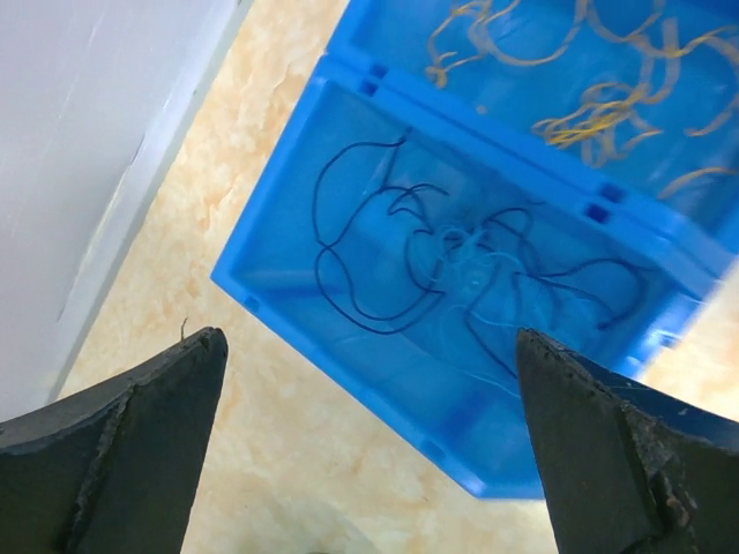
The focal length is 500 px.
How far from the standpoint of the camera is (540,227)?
0.334 m

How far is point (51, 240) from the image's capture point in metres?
0.469

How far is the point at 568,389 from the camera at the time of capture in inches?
4.25

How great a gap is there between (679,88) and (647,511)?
1.010 ft

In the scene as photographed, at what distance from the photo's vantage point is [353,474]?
0.399 m

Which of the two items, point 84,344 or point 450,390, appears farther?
point 84,344

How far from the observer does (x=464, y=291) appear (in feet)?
1.173

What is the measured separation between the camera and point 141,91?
450 millimetres

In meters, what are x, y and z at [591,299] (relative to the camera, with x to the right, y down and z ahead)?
(0.145, 0.015, 0.323)

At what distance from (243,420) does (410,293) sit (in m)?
0.197

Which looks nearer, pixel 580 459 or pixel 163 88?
pixel 580 459

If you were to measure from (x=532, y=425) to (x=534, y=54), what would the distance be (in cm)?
28.5

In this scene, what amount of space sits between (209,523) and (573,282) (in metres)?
0.385

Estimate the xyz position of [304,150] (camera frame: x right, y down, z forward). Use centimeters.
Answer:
(-3.9, -7.5, 29.8)

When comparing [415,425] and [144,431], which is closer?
[144,431]

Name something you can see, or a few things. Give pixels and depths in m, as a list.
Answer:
- blue bin [268, 247]: 0.323 m

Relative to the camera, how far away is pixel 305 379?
416 millimetres

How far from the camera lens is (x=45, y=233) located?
461 mm
